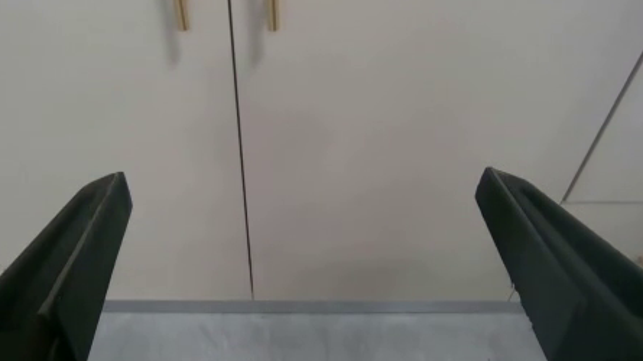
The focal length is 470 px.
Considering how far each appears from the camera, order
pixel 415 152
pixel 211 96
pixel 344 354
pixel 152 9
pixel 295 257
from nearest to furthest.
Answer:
pixel 152 9
pixel 211 96
pixel 415 152
pixel 295 257
pixel 344 354

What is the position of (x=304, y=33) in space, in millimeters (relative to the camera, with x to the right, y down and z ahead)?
(-18, -136, 445)

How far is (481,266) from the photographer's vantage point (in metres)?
0.69

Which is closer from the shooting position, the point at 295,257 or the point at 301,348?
the point at 295,257

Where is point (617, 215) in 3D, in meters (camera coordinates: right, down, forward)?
(0.375, 0.046, 0.640)

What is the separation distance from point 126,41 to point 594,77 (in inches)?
18.13

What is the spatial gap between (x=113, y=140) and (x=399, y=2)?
326 mm

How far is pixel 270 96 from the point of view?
0.48 m

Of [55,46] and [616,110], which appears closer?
[55,46]

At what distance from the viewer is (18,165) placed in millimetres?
516

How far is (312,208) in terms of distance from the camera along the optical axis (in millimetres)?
592

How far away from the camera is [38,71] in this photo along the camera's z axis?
1.461ft

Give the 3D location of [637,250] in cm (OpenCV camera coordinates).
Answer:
(43.3, 9.8, 69.0)

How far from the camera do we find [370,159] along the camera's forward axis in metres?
0.55

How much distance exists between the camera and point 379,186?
1.891ft

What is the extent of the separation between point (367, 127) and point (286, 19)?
0.15 m

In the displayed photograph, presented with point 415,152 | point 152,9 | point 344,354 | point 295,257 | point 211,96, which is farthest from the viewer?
point 344,354

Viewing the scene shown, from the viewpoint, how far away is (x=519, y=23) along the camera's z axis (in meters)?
0.46

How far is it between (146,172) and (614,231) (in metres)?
0.61

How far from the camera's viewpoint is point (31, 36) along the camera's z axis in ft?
1.39

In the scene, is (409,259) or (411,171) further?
(409,259)

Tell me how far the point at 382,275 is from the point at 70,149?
1.465 feet

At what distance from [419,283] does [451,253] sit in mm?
74
